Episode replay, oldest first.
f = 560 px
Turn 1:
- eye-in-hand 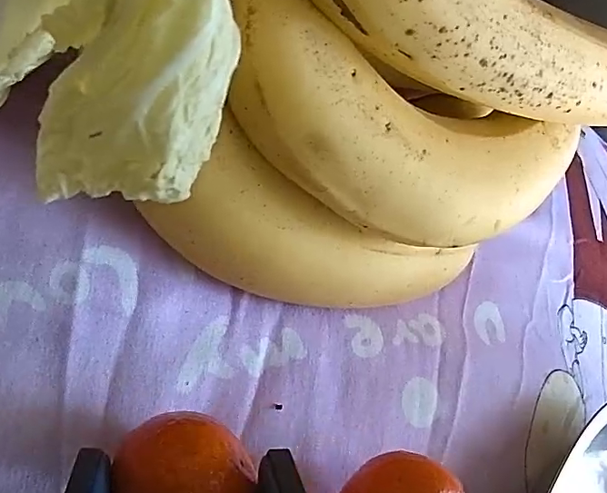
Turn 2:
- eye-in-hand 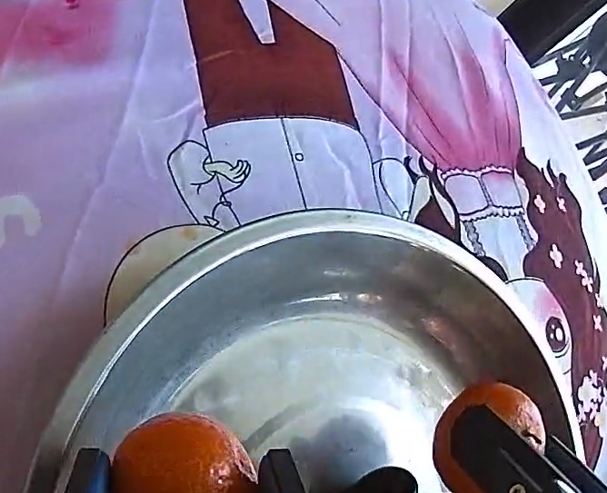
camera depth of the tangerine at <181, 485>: 10.7 centimeters
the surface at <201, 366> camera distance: 19.5 centimeters
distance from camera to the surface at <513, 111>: 37.5 centimeters
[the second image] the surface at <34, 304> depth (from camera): 17.5 centimeters
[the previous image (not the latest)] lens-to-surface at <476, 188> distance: 17.0 centimeters
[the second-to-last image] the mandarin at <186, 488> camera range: 11.3 centimeters
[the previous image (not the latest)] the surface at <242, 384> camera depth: 17.5 centimeters
